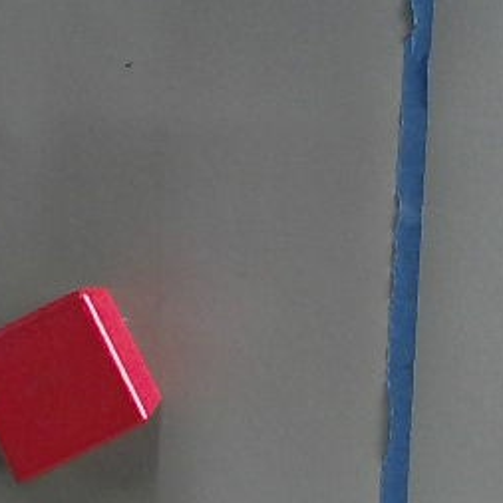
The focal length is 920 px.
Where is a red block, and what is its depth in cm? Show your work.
Pixel: (62, 380)
Edges: (28, 317), (93, 447)
Size in the image = √((93 - 28)² + (447 - 317)²) = 145 px
True size ≈ 4.8 cm
Distance = focal length · true size / size in the image = 920 · 4.8 / 145 = 30.5 cm
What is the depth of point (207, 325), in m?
0.349
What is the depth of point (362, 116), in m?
0.345
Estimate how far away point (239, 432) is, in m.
0.349
